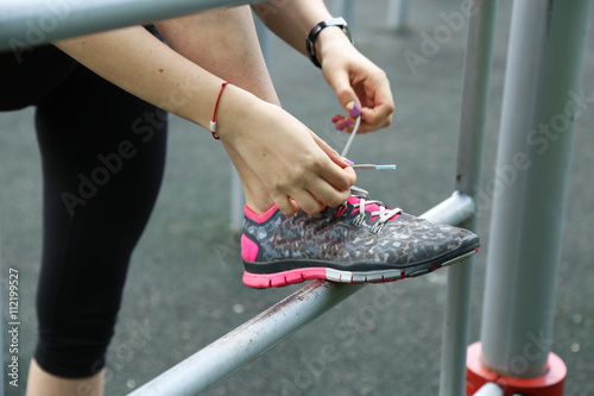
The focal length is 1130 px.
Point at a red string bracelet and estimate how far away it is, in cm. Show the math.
Position in the image: (214, 114)
Edges: (213, 137), (223, 82)
Span in the image = √((223 − 213)² + (137 − 82)²) = 56 px
Actual span ≈ 5.7 cm
Depth = focal length × actual span / span in the image = 1130 × 5.7 / 56 = 115.0 cm
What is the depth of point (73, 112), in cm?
140.2
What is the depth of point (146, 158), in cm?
144.0
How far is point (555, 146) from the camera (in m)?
1.564
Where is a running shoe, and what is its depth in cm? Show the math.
Position in the image: (346, 245)
Edges: (241, 247), (479, 243)
Span in the image = √((479 − 241)² + (247 − 243)²) = 238 px
Actual span ≈ 26.6 cm
Depth = focal length × actual span / span in the image = 1130 × 26.6 / 238 = 126.3 cm
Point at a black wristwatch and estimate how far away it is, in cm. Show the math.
Position in the image: (317, 30)
Edges: (307, 51), (343, 18)
Span in the image = √((343 − 307)² + (51 − 18)²) = 49 px
Actual span ≈ 6.1 cm
Depth = focal length × actual span / span in the image = 1130 × 6.1 / 49 = 140.7 cm
